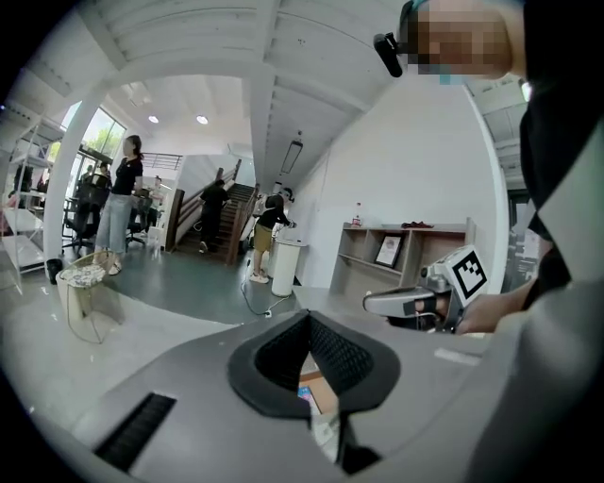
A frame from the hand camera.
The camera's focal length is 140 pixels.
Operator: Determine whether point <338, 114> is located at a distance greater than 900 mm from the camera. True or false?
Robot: true
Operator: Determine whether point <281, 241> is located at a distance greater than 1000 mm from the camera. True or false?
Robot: true
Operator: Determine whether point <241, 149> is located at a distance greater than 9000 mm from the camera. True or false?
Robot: false
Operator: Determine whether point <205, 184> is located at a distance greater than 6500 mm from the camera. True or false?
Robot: false
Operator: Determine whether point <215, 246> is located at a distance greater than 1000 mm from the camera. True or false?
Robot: true
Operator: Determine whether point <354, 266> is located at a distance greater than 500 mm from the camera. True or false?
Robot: true
